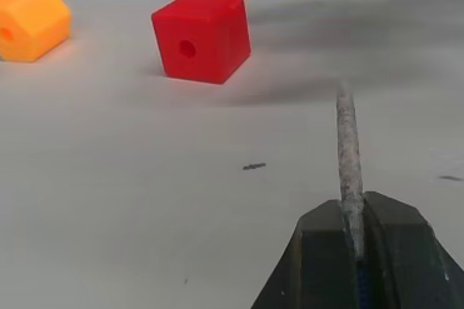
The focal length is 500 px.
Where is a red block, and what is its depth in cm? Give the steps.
Position in the image: (201, 29)
Edges: (158, 44), (247, 31)
Size in the image = √((247 - 158)² + (44 - 31)²) = 90 px
Actual size ≈ 3.7 cm
Depth = focal length × actual size / size in the image = 500 × 3.7 / 90 = 20.6 cm
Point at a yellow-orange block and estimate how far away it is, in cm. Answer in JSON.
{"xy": [24, 23], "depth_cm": 22.2}
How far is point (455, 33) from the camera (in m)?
0.229
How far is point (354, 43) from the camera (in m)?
0.228
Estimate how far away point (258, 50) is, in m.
0.230
